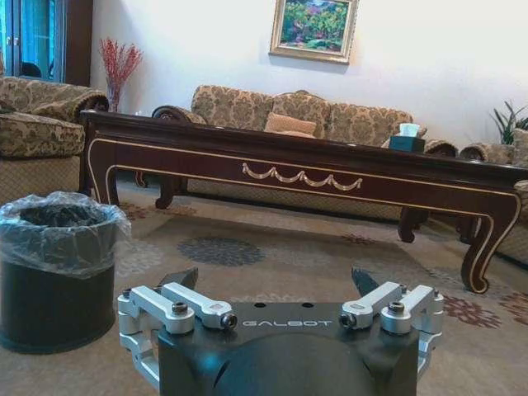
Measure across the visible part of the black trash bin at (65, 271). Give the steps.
Physical size: about 36.1 cm
Edges: (65, 193), (65, 351)
Apparent size = 351 - 193 = 158 px
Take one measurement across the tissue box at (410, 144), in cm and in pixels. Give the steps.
Physical size: about 16.6 cm
Edges: (389, 141), (424, 146)
Apparent size = sqrt((424 - 389)^2 + (146 - 141)^2) = 35 px
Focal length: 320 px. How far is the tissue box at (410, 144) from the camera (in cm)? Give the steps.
Distance = focal length * physical size / apparent size = 320 * 16.6 / 35 = 151.8 cm
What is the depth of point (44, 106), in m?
1.82
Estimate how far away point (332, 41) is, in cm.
314.7
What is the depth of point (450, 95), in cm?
316.9
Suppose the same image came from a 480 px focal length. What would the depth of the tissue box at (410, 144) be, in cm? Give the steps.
Distance = focal length * physical size / apparent size = 480 * 16.6 / 35 = 227.7 cm
